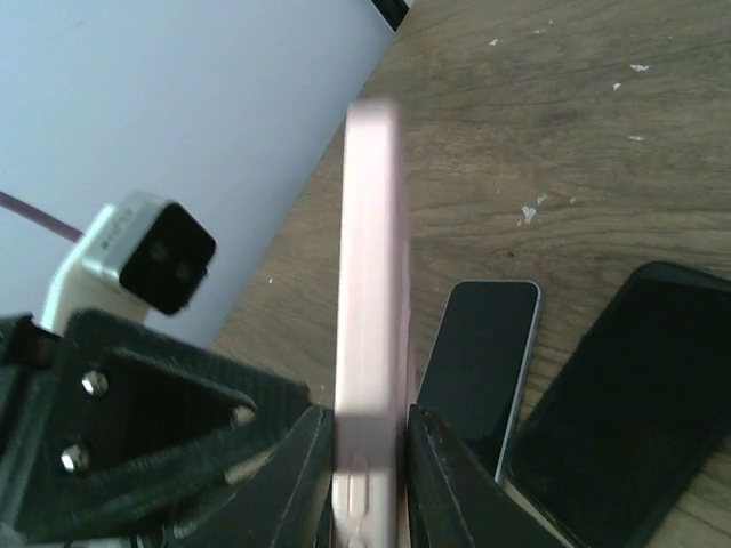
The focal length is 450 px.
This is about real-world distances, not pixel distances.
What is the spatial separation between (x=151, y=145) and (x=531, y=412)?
516 mm

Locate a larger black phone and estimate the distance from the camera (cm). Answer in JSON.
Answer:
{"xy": [623, 394], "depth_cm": 22.9}

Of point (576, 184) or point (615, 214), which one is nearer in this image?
point (615, 214)

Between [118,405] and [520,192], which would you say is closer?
[118,405]

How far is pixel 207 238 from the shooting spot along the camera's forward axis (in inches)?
8.32

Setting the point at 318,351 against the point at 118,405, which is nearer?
the point at 118,405

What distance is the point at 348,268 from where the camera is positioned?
0.316ft

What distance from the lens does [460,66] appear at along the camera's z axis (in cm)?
49.8

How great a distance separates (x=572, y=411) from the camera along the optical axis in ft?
0.791

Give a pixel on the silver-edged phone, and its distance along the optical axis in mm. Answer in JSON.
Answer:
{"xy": [478, 360], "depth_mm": 299}

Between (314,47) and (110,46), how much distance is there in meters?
0.276

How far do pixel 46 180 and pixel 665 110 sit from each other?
23.04 inches

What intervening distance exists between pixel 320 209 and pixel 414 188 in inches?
5.74

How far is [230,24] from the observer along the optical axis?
57.5cm

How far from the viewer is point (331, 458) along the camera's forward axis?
0.083 metres

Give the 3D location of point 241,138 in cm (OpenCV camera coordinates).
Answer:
(-16.7, -18.6, 61.0)

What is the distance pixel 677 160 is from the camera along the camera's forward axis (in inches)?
11.13

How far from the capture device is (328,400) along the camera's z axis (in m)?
0.383

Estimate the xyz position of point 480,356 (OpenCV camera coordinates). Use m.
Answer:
(0.079, 0.056, 0.299)
